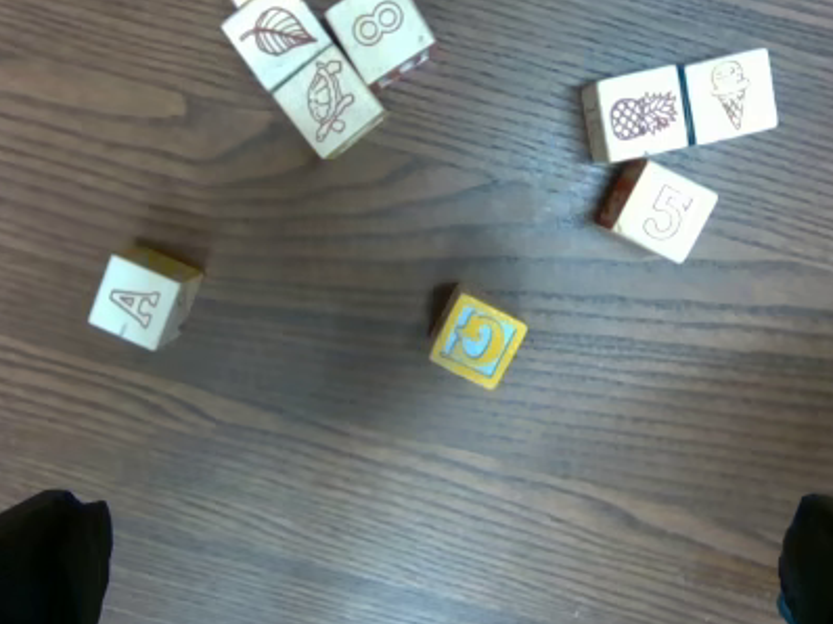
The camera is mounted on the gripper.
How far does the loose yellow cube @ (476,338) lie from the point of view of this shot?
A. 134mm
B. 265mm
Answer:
B. 265mm
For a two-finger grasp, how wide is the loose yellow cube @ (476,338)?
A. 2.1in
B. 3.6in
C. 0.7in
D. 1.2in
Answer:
D. 1.2in
